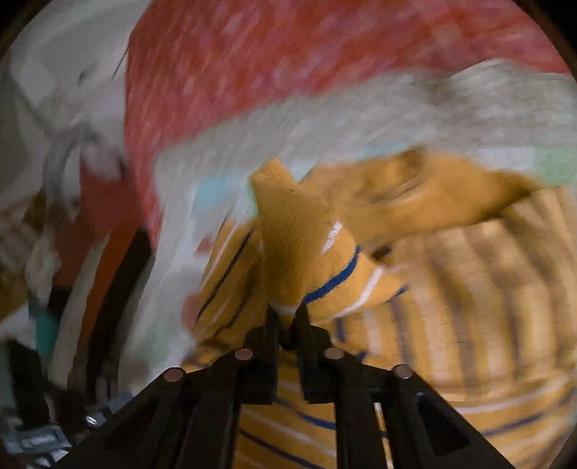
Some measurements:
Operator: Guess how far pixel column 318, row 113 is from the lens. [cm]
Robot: Roughly 26.7 centimeters
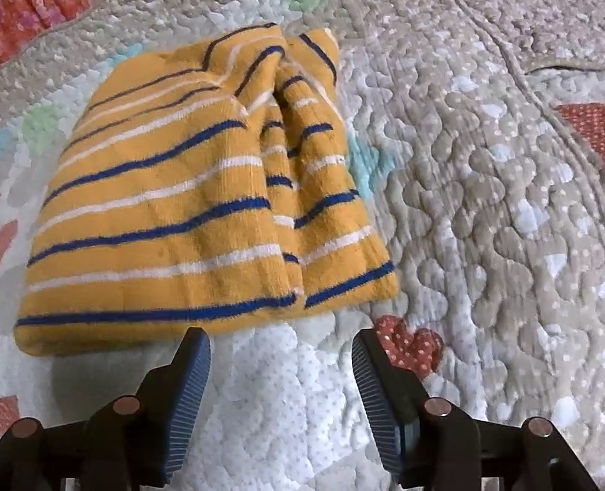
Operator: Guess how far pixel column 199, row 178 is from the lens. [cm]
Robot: Roughly 16.7 centimeters
